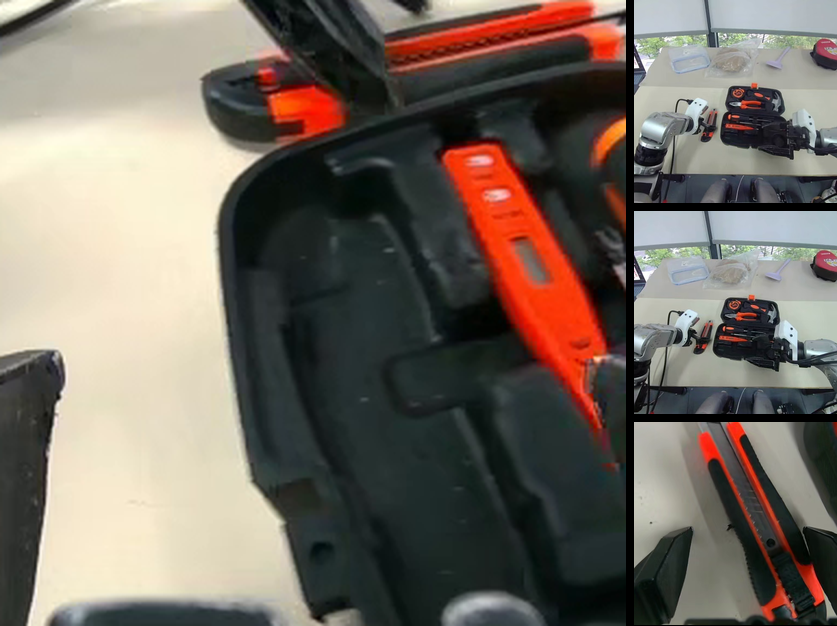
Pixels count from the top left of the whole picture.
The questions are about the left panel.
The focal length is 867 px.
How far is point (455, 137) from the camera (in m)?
0.251
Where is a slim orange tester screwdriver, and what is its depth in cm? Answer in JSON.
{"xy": [520, 262], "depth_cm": 21.8}
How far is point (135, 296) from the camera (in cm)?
25.8
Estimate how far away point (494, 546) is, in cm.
19.1
